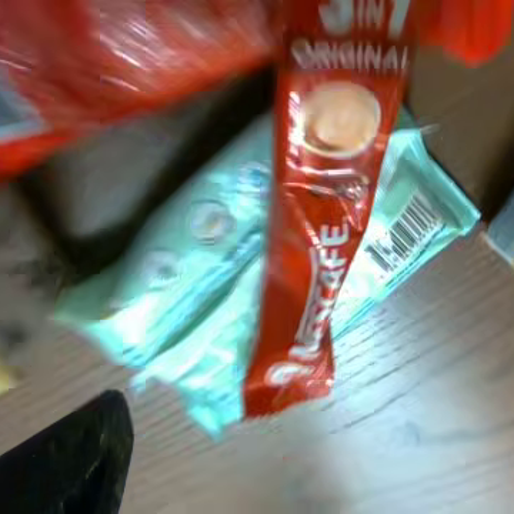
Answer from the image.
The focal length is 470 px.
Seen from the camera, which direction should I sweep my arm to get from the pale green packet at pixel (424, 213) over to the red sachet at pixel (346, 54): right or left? left
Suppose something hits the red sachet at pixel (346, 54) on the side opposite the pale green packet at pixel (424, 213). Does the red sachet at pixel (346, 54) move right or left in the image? right
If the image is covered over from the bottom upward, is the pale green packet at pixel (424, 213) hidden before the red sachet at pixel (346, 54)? yes
